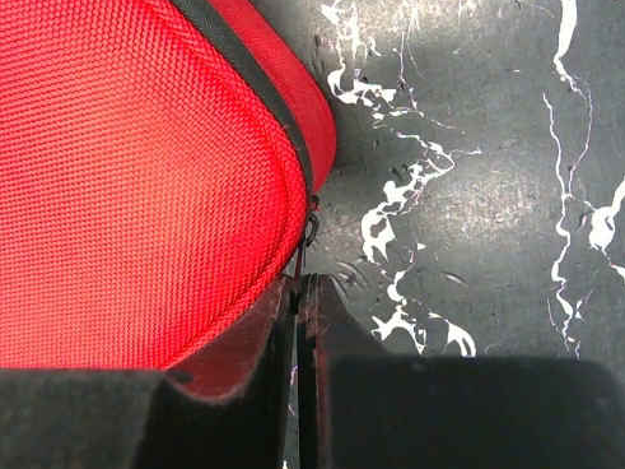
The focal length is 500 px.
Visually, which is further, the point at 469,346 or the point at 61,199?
the point at 469,346

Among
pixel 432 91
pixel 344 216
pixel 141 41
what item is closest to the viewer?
pixel 141 41

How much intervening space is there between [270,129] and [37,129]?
0.066m

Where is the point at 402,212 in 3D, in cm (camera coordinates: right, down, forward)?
(4.4, -1.1, 24.3)

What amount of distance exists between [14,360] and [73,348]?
2.3 centimetres

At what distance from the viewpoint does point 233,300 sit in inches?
6.02

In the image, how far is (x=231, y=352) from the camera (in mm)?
86

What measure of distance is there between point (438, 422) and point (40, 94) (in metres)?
0.143

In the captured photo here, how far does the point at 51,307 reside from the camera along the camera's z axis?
0.523 ft

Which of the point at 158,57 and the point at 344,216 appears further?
the point at 344,216

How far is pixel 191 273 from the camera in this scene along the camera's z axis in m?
0.150

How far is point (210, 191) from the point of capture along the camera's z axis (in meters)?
0.141

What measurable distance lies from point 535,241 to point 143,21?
0.196 metres

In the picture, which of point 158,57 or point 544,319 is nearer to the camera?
point 158,57

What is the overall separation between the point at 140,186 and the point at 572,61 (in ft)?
0.605

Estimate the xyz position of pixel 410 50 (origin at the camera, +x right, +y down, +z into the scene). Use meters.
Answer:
(0.043, -0.081, 0.218)

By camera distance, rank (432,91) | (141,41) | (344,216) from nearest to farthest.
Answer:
1. (141,41)
2. (432,91)
3. (344,216)

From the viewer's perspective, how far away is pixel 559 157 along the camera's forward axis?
224 mm

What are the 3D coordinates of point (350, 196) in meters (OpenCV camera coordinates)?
(0.019, -0.018, 0.244)

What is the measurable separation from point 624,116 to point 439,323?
0.129 meters

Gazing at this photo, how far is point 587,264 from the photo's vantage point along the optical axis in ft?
0.781

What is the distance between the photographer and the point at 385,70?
22.3cm

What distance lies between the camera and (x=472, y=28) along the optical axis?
21.2 centimetres
